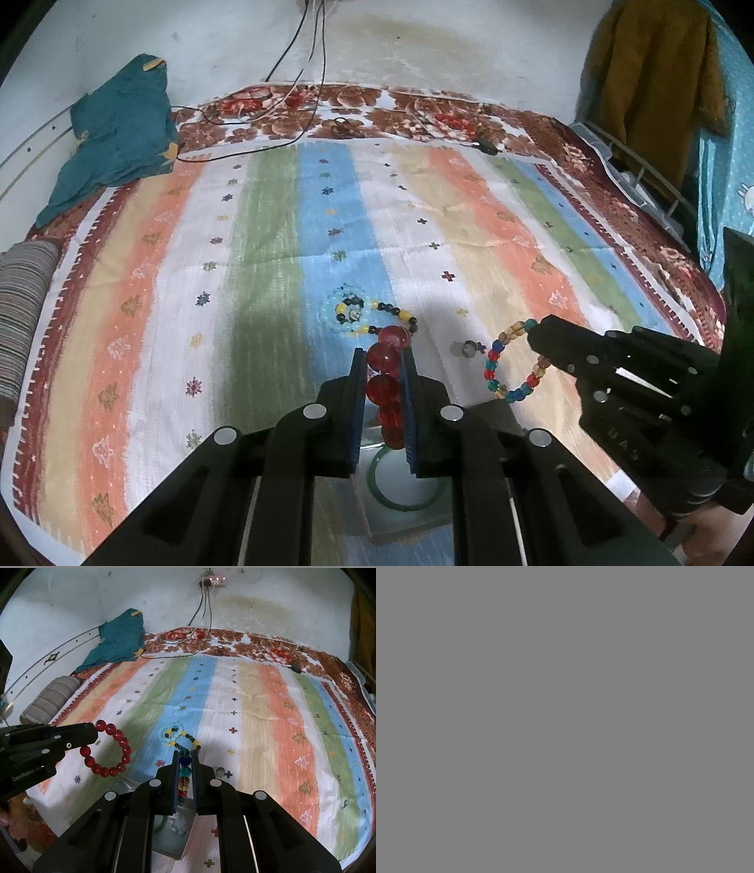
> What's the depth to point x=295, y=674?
Roughly 21.0 inches.
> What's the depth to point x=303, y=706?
Roughly 15.2 inches.
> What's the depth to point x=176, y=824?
Roughly 7.8 inches.
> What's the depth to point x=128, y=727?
Roughly 14.5 inches.
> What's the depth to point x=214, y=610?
Roughly 29.0 inches.
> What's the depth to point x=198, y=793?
Roughly 2.9 inches.
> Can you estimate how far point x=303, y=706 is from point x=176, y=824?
Roughly 20.3 inches.
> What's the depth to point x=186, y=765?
Roughly 4.7 inches.
